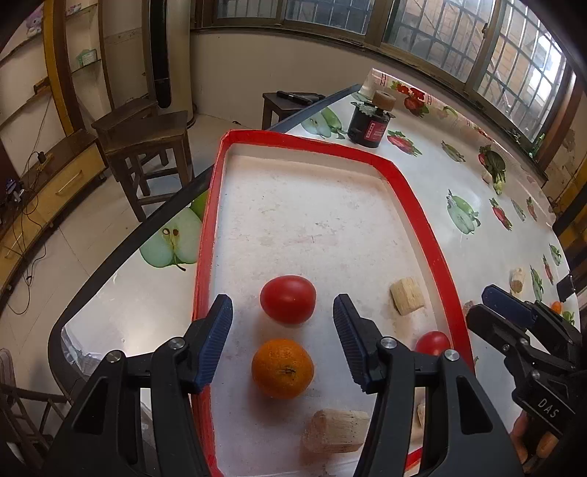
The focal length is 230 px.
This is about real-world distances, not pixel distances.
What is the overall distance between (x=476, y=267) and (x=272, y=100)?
1.16 m

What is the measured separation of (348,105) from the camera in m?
0.38

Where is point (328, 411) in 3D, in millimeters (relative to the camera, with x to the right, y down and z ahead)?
(26, 93, 96)

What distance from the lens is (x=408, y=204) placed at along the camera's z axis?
0.742 feet

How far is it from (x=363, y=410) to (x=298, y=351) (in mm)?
74

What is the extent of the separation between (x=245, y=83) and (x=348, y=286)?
5.785 feet

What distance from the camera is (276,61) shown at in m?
1.17

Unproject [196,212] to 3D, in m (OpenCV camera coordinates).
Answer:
(-0.073, -0.024, 0.183)

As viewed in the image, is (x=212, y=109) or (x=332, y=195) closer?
(x=332, y=195)

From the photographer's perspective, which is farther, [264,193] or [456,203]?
[456,203]

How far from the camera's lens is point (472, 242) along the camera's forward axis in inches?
9.39

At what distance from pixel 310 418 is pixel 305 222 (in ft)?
0.51

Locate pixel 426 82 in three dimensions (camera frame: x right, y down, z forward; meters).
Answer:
(0.809, -0.889, 0.838)

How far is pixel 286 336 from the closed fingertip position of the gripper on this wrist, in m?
0.03

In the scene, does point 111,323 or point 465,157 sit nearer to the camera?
point 111,323

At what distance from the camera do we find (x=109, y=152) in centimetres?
69.2

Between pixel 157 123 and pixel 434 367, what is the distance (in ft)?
3.76

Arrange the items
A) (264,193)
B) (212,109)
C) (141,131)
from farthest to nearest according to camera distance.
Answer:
(212,109)
(141,131)
(264,193)

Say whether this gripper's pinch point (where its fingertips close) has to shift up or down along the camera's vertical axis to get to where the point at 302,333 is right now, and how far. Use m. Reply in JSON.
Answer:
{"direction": "down", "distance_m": 0.028}

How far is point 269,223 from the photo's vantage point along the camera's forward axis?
0.19m

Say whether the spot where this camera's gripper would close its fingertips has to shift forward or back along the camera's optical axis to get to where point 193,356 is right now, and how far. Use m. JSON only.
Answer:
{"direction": "back", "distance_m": 0.058}

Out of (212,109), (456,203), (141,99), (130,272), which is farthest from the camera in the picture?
(212,109)

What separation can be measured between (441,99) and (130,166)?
1.86m

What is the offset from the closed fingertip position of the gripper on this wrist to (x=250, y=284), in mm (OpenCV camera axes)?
(-22, -4, 25)

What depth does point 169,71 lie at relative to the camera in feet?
3.77

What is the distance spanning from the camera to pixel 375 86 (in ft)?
1.49

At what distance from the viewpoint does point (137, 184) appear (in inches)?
40.82
